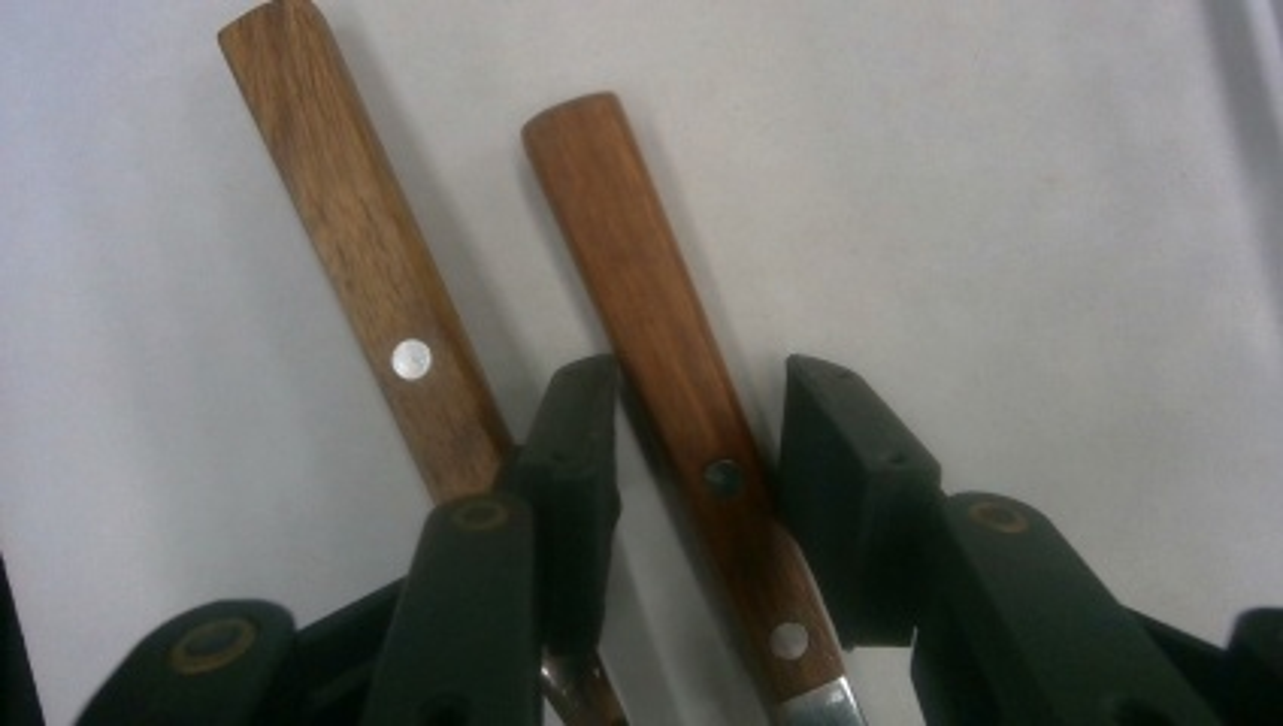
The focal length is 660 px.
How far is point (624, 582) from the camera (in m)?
0.112
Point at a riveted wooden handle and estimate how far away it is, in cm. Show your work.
Position in the image: (582, 146)
Edge pixels: (649, 413), (727, 380)
Size in the image = √((727 - 649)² + (413 - 380)²) = 85 px
Physical size ≈ 1.1 cm
Depth = focal length × physical size / size in the image = 660 × 1.1 / 85 = 8.5 cm
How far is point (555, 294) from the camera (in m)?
0.111
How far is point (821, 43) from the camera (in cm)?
11.1
